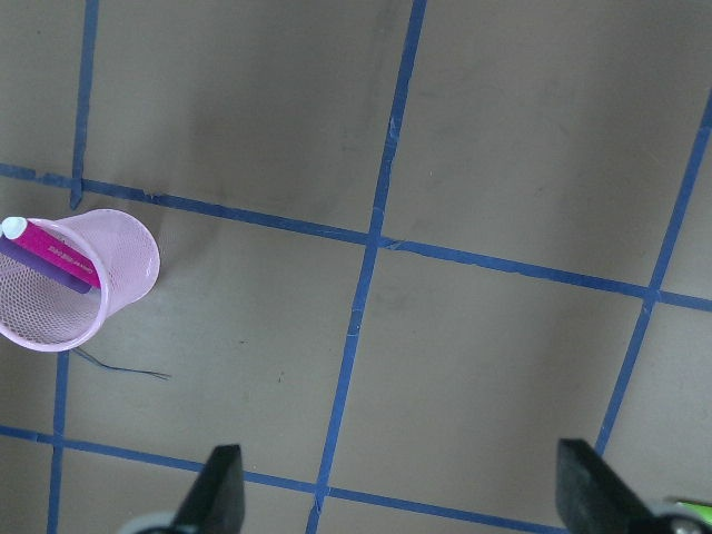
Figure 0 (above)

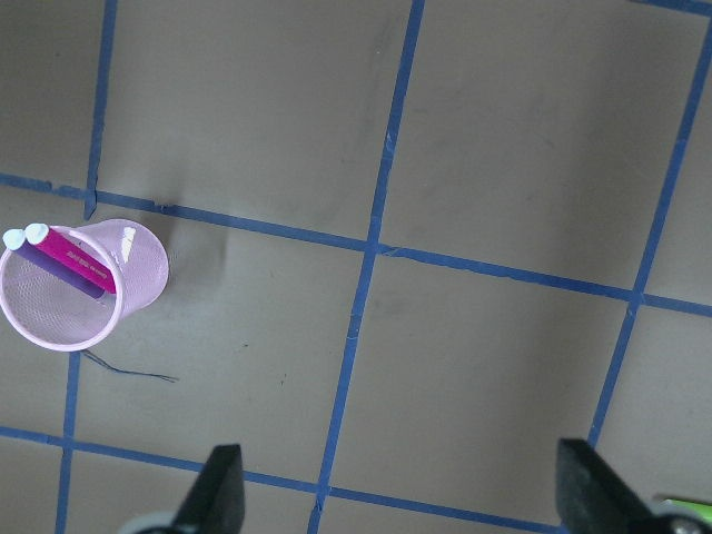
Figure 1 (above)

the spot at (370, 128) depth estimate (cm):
43.2
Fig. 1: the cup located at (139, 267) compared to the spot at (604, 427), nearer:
cup located at (139, 267)
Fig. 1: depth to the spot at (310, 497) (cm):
49.7
